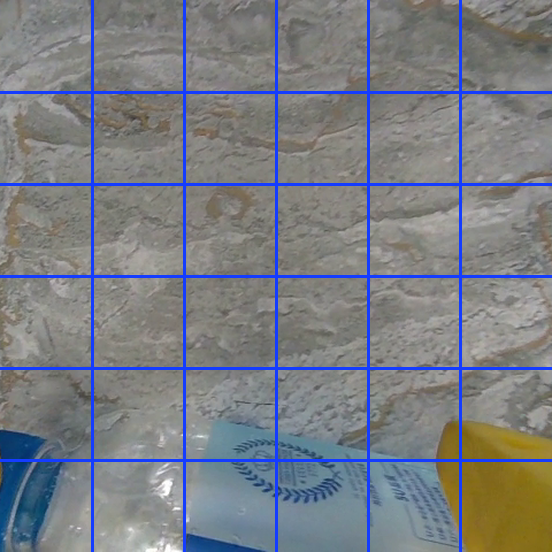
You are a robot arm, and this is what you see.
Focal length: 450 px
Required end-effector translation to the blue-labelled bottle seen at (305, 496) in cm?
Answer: 2.1 centimetres to the right, 2.1 centimetres down, 0.5 centimetres forward
